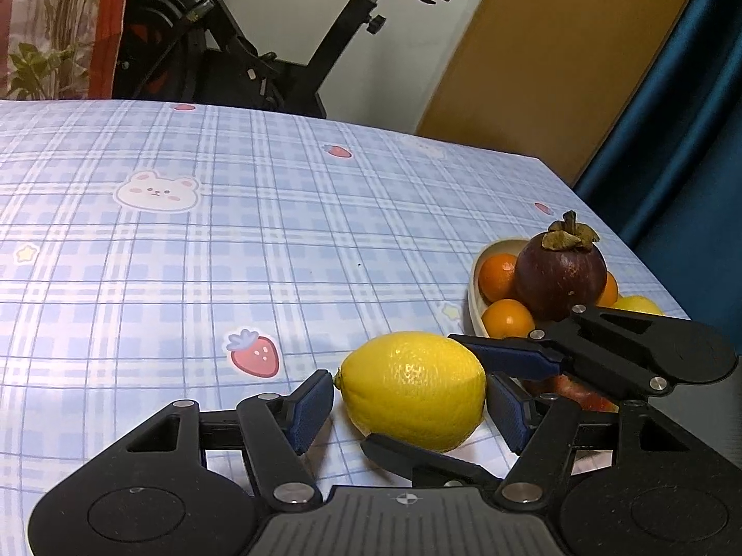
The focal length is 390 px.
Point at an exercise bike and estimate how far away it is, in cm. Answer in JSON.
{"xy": [165, 57], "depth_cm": 80.0}
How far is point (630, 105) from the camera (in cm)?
58.1
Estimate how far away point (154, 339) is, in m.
0.159
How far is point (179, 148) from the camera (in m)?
0.272
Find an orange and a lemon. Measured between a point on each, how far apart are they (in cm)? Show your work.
Orange: at (508, 316), depth ≈ 22.1 cm
Lemon: at (410, 386), depth ≈ 14.2 cm
Gap across the image ≈ 6.0 cm
Depth gap = 22.1 - 14.2 = 7.9 cm
Total distance = √(gap across the image² + depth gap²) = √(6.0² + 7.9²) = 9.9 cm
